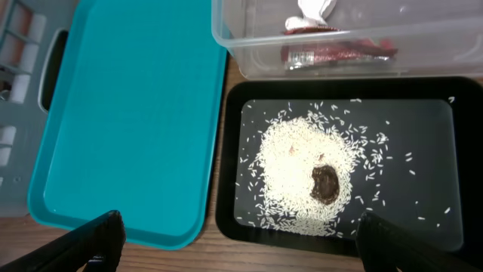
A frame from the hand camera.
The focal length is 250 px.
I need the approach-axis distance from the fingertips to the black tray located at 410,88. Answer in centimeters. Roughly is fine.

That'd be 21 cm.

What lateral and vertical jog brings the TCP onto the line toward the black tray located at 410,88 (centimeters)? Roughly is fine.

Needs 20 cm to the right and 0 cm up to point at the black tray located at 410,88.

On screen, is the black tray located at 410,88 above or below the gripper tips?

In the image, the black tray located at 410,88 is above the gripper tips.

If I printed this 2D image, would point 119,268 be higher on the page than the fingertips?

No.

